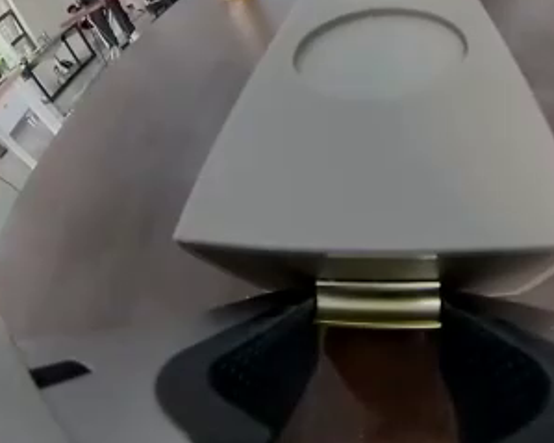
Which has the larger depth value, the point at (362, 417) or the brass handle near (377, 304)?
point at (362, 417)
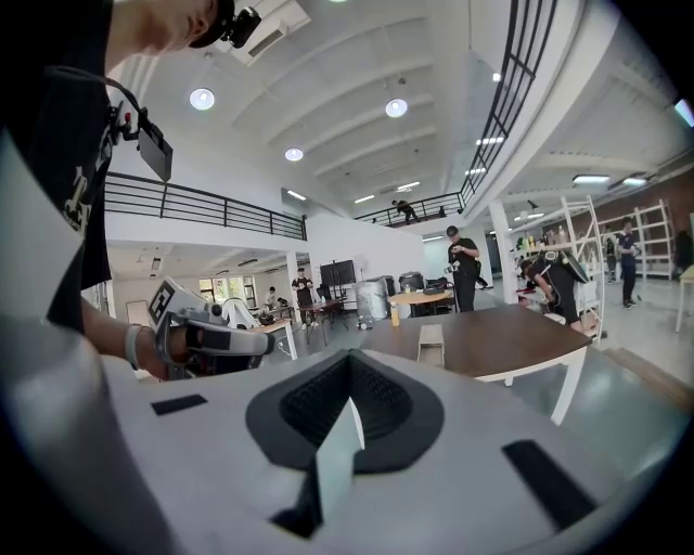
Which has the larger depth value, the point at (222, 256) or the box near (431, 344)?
point at (222, 256)
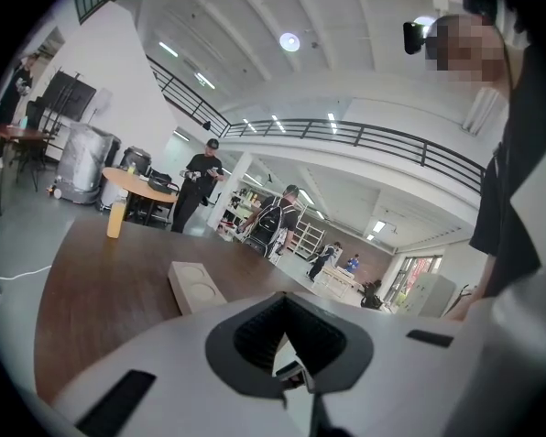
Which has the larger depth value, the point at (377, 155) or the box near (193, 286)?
point at (377, 155)
